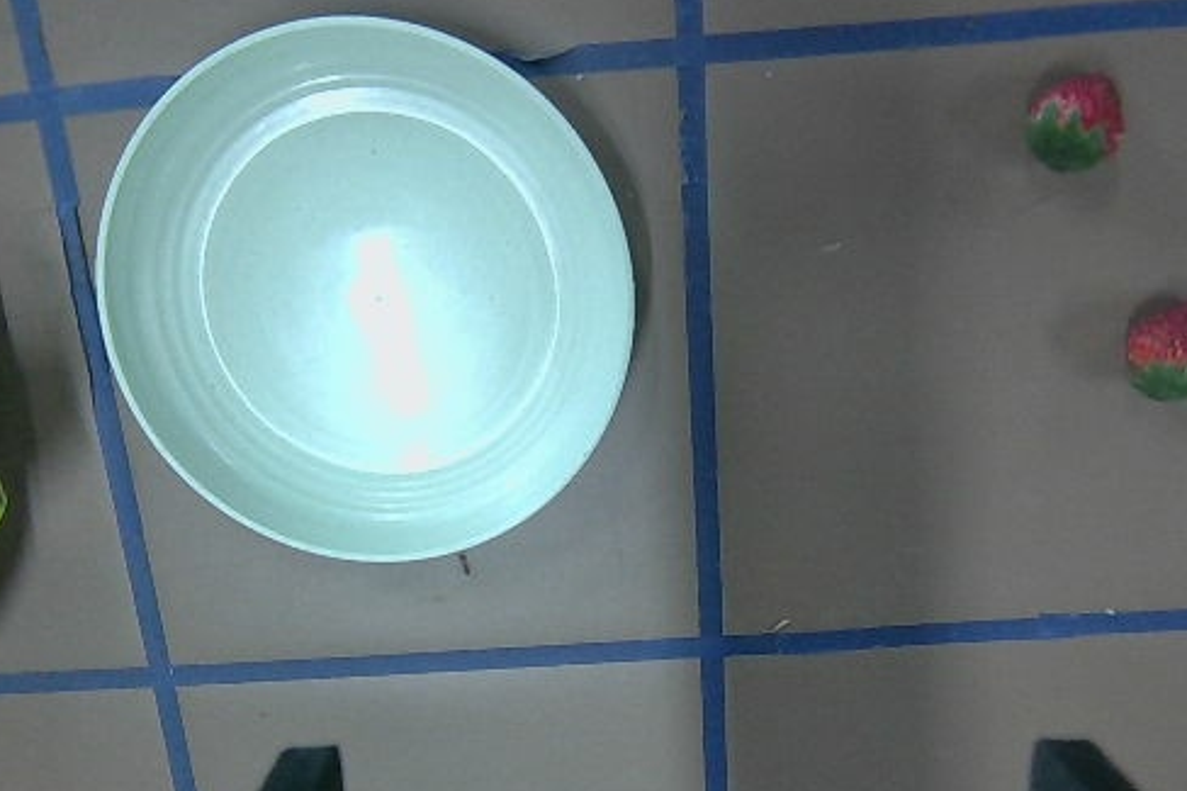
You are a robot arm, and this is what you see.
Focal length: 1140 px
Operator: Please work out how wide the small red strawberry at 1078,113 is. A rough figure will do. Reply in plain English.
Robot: The true width of the small red strawberry at 1078,113 is 31mm.
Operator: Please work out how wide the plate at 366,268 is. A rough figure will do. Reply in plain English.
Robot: The true width of the plate at 366,268 is 195mm.
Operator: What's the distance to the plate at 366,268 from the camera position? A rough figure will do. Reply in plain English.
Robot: From the viewpoint of this photo, the plate at 366,268 is 430mm away.
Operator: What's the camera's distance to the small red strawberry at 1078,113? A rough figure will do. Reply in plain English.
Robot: The small red strawberry at 1078,113 sits 386mm from the camera.
